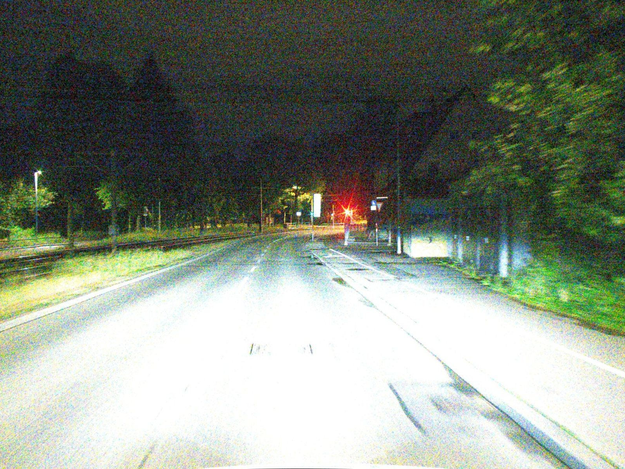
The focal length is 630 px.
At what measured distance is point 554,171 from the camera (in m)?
11.8

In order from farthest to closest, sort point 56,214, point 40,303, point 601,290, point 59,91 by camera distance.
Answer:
point 56,214 → point 59,91 → point 40,303 → point 601,290

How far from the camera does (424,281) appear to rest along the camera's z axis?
1622 centimetres

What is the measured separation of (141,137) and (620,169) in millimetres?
52785

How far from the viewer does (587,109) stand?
10.4 m

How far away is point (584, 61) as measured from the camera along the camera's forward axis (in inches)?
426

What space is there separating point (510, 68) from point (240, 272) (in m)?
10.5

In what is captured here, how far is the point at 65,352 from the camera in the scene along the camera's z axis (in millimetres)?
7418

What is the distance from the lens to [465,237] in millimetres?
25084

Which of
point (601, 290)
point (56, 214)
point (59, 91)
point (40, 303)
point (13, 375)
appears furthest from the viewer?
point (56, 214)

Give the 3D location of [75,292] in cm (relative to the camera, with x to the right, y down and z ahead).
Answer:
(-487, 113, 1287)

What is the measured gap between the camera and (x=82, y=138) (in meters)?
42.1

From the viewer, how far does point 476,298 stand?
12.2 metres

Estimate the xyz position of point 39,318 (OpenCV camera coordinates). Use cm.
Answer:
(-440, 129, 1005)

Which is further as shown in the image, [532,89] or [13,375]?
[532,89]

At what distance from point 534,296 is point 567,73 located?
4.03m

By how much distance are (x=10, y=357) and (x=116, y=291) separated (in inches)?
275

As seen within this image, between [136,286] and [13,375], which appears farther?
[136,286]

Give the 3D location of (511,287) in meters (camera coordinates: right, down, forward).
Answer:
(4.32, 1.09, 13.76)

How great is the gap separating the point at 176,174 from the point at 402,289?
5667 centimetres

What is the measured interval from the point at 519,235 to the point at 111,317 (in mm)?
11054

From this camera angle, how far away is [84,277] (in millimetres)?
15153

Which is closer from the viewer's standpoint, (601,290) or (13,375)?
(13,375)
